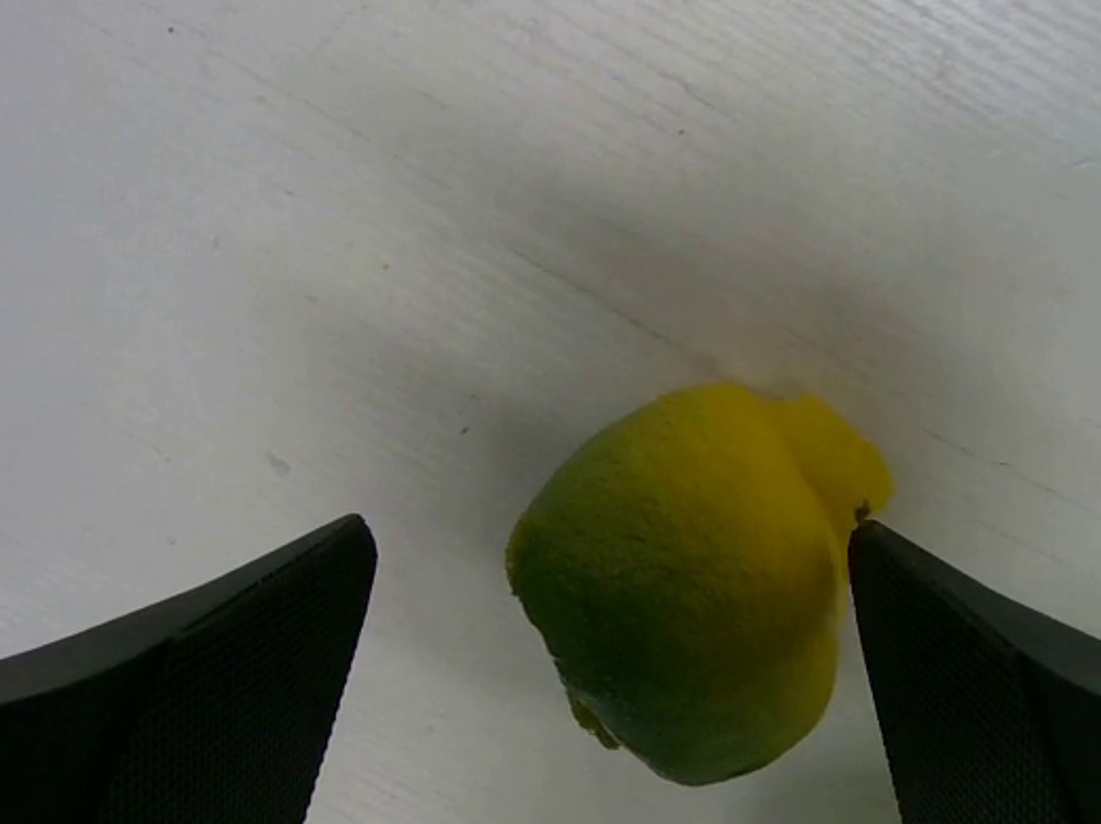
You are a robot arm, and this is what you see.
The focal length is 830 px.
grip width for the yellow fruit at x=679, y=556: 6.0 cm
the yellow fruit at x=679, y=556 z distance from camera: 13.4 cm
